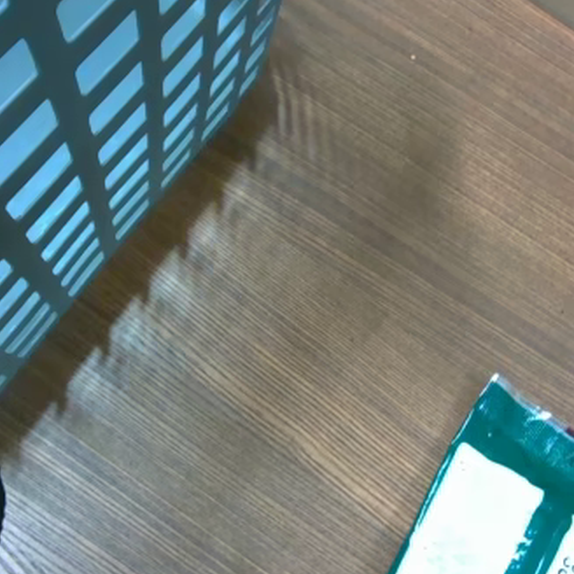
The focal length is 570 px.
Operator: Please give the horizontal and the vertical move that line up the jaws with the packet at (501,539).
Robot: 4.4 inches right and 7.6 inches down.
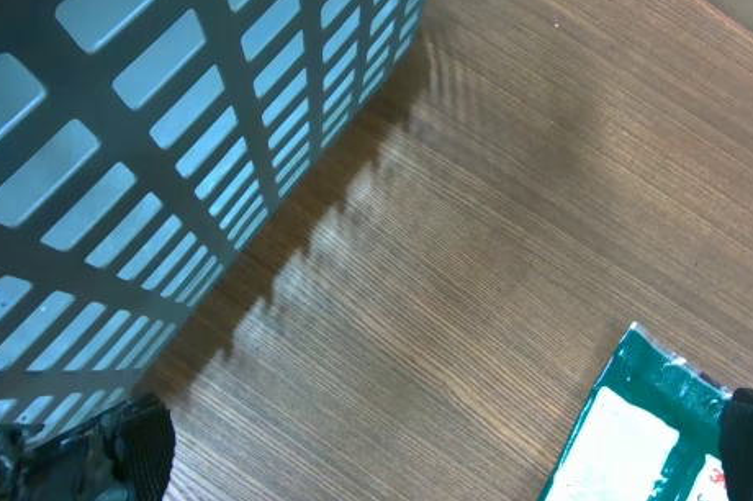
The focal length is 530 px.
Operator: Please give the horizontal and the vertical move that line up the jaws with the gray basket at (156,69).
Robot: 2.7 inches left and 2.1 inches up.
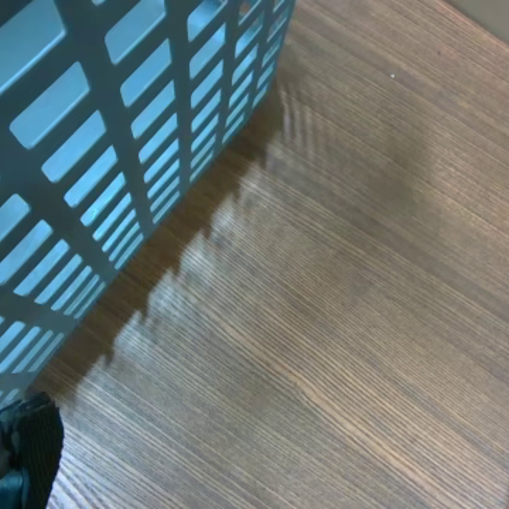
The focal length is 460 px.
Operator: Please give the horizontal and the vertical move that line up the jaws with the gray basket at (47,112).
Robot: 2.7 inches left and 2.1 inches up.
